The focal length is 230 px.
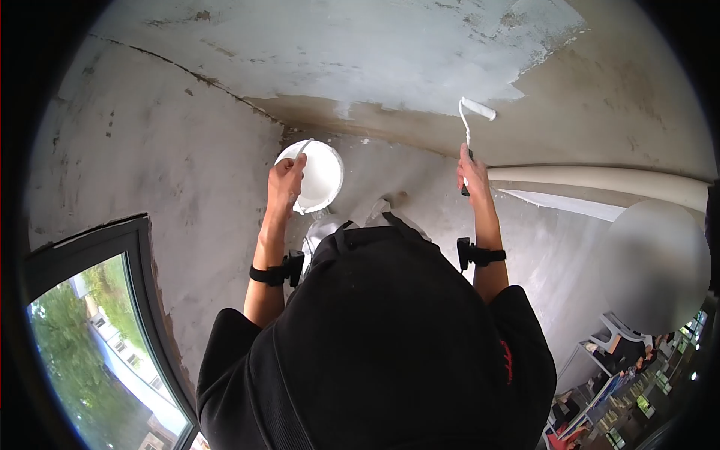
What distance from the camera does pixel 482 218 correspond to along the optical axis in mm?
436

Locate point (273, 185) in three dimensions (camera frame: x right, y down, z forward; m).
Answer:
(-0.176, -0.094, 0.374)

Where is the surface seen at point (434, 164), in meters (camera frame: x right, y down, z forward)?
(0.401, -0.483, 1.413)

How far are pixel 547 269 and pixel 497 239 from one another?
5.967 feet

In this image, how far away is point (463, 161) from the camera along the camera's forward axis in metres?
0.454

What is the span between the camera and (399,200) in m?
1.467

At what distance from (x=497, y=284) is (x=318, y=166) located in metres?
0.569

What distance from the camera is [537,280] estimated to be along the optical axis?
1652 mm

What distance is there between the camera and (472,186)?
0.438 meters

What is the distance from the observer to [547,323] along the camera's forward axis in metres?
1.836

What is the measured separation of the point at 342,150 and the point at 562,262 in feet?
7.078

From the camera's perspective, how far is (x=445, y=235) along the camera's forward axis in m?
1.552

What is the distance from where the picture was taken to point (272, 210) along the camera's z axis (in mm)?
363

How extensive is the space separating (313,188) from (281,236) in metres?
0.323

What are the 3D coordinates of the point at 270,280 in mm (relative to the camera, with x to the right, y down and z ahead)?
(-177, 73, 366)

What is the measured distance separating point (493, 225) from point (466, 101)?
1.155 feet

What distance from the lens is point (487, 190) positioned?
0.433 m
